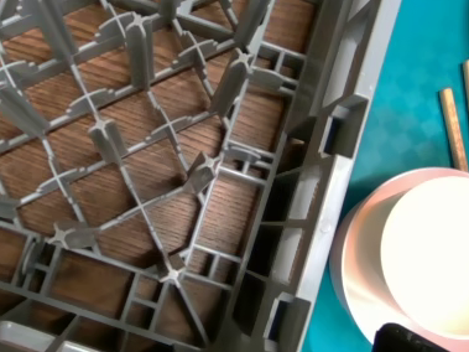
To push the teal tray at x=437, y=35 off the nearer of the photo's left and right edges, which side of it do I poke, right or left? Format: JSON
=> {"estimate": "left"}
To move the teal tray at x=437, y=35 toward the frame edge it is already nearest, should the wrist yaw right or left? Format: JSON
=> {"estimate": "left"}
